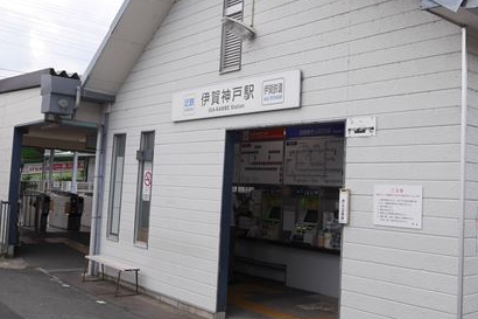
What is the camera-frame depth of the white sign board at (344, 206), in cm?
558.6
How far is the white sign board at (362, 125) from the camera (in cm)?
558.6
